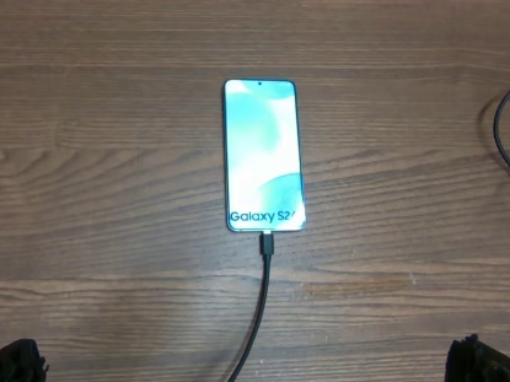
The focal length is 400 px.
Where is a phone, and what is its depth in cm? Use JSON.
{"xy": [266, 200], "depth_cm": 38.7}
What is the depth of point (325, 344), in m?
0.37
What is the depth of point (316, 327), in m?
0.38
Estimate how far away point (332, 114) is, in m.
0.42
